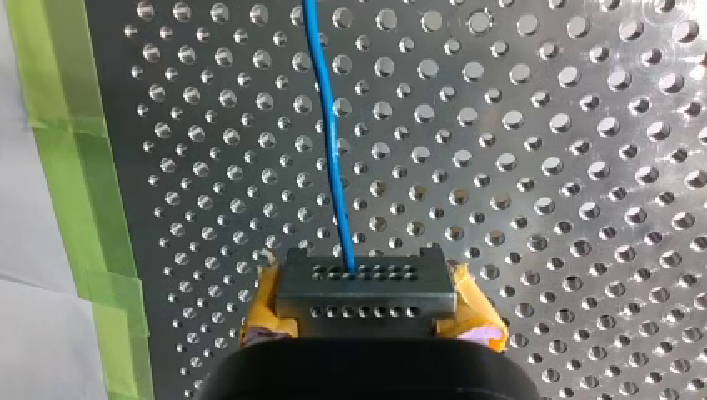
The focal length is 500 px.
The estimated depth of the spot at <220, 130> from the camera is 26.5 centimetres.
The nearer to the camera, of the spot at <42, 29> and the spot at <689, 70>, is the spot at <689, 70>.
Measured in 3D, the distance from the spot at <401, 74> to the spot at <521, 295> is 13.0 centimetres.
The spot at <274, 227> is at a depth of 28.2 centimetres.
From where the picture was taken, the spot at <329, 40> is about 23.2 centimetres away.
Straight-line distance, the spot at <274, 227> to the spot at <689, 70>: 20.8 centimetres.
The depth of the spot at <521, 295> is 26.3 centimetres.
